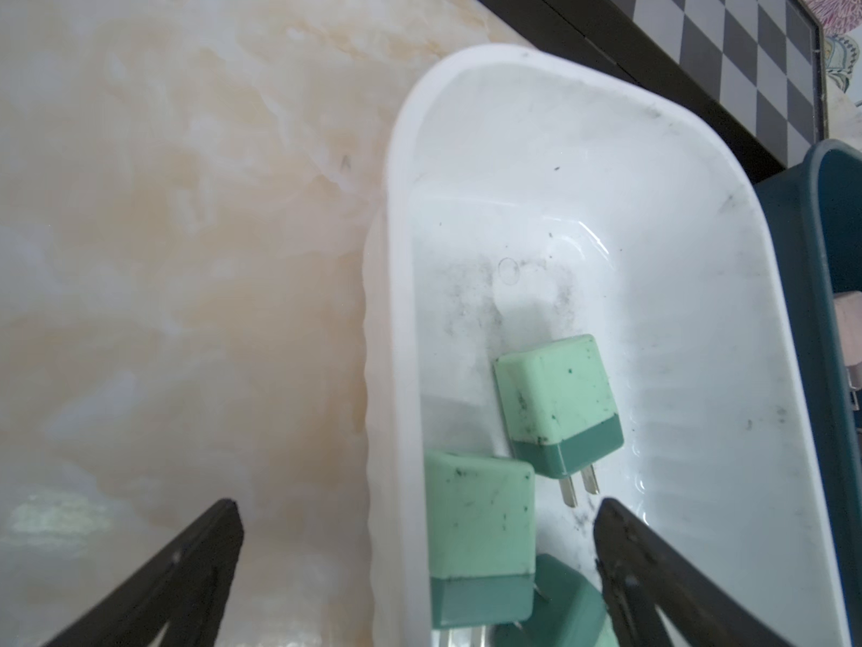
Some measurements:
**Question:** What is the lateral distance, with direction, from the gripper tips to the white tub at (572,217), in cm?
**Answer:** right by 7.8

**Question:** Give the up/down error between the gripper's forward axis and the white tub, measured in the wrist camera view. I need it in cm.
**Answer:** up by 4.7

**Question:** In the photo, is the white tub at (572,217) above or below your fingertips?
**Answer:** above

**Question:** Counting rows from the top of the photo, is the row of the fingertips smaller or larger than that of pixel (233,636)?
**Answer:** smaller

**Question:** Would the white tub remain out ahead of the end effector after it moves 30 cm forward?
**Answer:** nope

